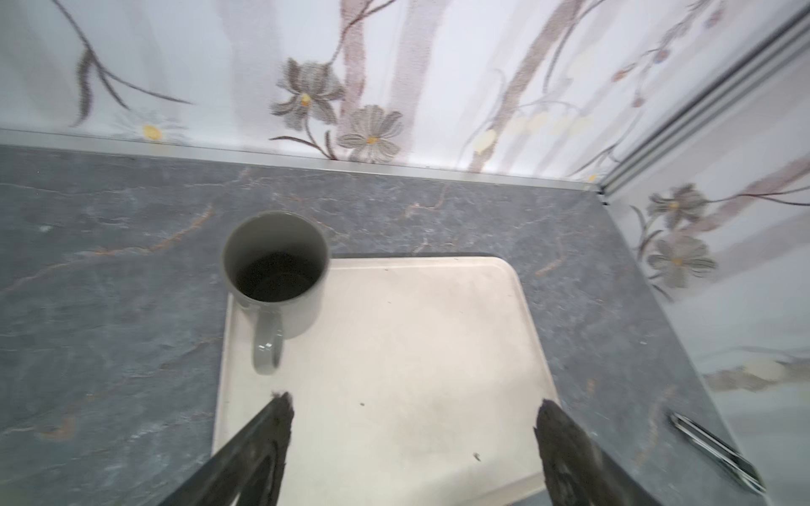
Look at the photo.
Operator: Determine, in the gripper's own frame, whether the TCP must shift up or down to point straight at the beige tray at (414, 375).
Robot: down
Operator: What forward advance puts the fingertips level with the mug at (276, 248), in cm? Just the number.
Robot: 18.5
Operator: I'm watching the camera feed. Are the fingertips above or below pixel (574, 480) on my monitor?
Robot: Above
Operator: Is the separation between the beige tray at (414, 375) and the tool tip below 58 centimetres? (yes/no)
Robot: Yes
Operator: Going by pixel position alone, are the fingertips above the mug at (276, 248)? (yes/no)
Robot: No
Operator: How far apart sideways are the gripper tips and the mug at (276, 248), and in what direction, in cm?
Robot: 13.0 to the left
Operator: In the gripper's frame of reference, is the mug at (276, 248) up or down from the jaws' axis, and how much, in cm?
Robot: 3.3 down
